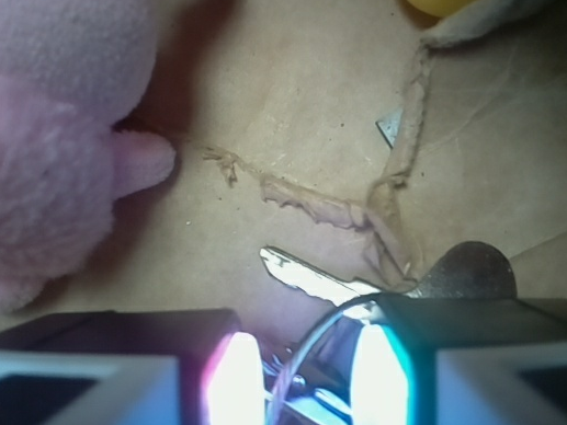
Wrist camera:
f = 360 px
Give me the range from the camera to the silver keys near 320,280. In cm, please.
Roughly 7.6 cm.
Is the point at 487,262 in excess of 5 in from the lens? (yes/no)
No.
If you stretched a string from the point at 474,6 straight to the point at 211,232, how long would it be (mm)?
Roughly 68 mm.
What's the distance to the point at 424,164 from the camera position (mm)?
Roughly 74 mm.
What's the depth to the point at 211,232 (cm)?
Roughly 8.0 cm.
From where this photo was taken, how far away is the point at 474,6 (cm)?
Roughly 6.0 cm.
